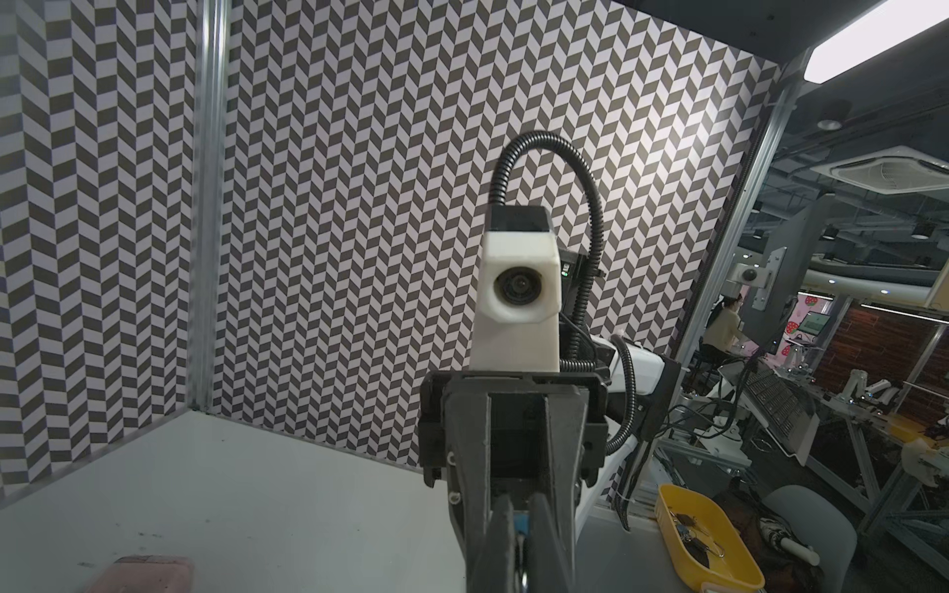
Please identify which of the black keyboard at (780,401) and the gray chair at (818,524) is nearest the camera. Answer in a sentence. That's the black keyboard.
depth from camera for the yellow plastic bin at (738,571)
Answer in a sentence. The depth is 68.2 centimetres.
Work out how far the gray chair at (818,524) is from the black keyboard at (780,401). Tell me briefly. 54.3 centimetres or so.
